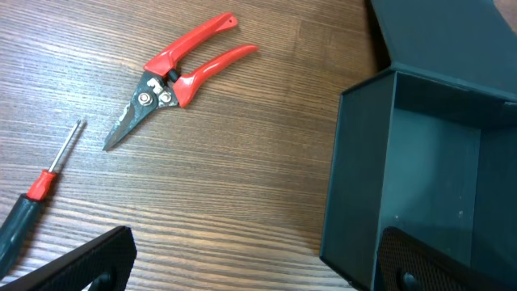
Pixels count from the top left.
Is the screwdriver sitting left or right of the fingertips? Use a full sentence.
=> The screwdriver lies to the gripper's left.
Is the pliers sitting left or right of the fingertips? Use a full sentence.
=> The pliers lie to the gripper's left.
Is the box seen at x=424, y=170 sitting left or right of the fingertips? Use a full sentence.
=> The box lies to the gripper's right.
